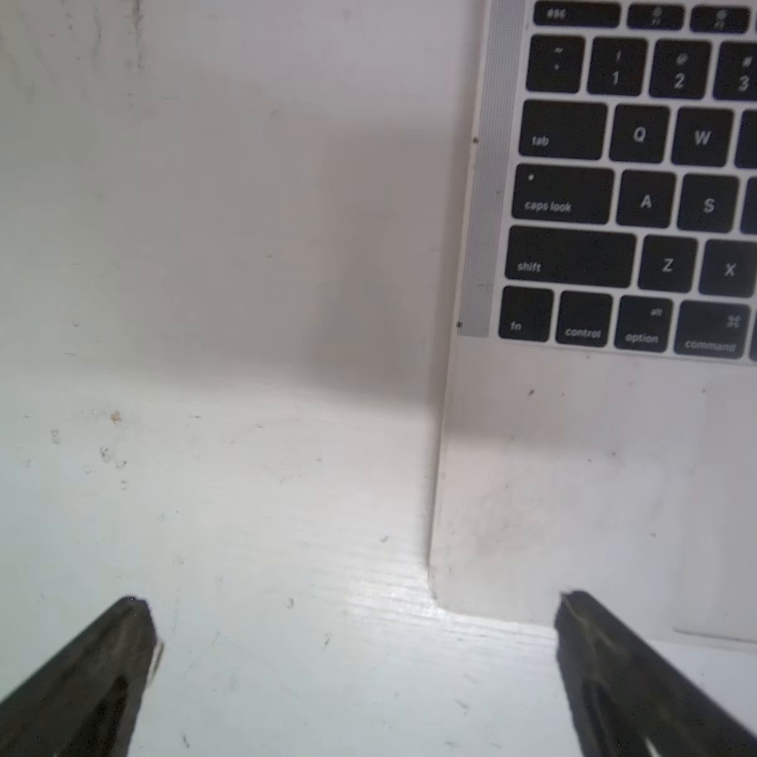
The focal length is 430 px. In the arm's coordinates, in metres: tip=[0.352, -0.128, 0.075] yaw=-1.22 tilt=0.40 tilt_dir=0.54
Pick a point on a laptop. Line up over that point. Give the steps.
Laptop: pixel (705, 450)
Where the gripper would land: (370, 501)
Error right in the image ≈ 0.112 m
Error up in the image ≈ 0.023 m
Image right, in the arm's axes = (cos(yaw), sin(yaw)) = (cos(-1.22), sin(-1.22)) = (0.344, -0.939)
Image up, in the arm's axes = (-sin(yaw), cos(yaw)) = (0.939, 0.344)
Move = error right × image right + error up × image up = 0.112 × (0.344, -0.939) + 0.023 × (0.939, 0.344) = (0.060, -0.097) m
Goal = tip + move = (0.352, -0.128) + (0.060, -0.097) = (0.412, -0.225) m
Length of the move = √(0.060² + (-0.097)²) = 0.114 m
Lined up already (within 0.02 m)? 0.114 ≥ 0.02, so no
